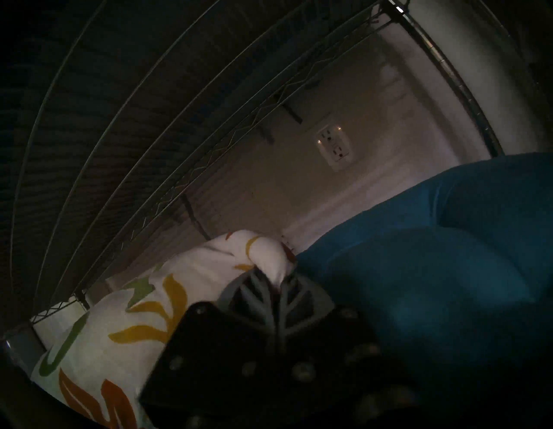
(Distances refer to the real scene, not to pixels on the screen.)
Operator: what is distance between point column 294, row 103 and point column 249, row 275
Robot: ~40.7 cm.
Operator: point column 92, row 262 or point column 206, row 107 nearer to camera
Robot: Point column 206, row 107.
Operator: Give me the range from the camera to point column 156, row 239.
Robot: ~66.0 cm.
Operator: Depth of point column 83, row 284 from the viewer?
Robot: ~57.8 cm.
